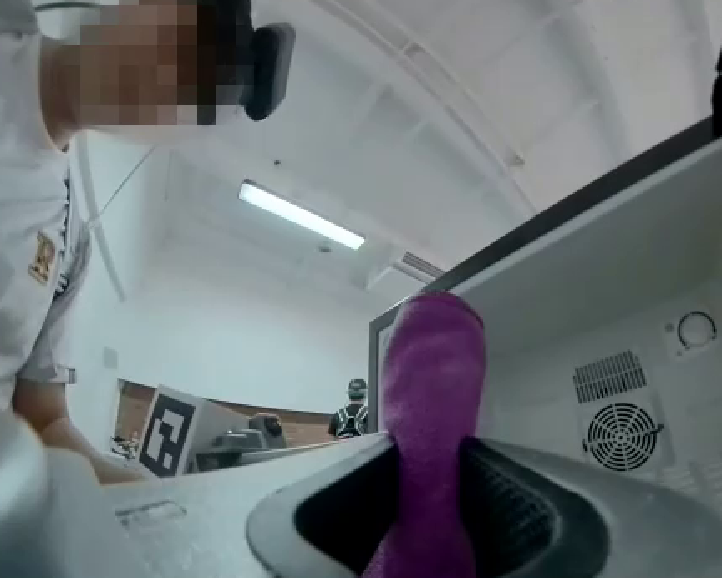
**The fan vent at pixel column 624, row 436 and the spot at pixel column 634, row 219: distance (centimetres)? A rough figure will do.**
25

**Of the cloth at pixel column 425, row 466 and the spot at pixel column 386, row 137, which lies nearer to the camera?**
cloth at pixel column 425, row 466

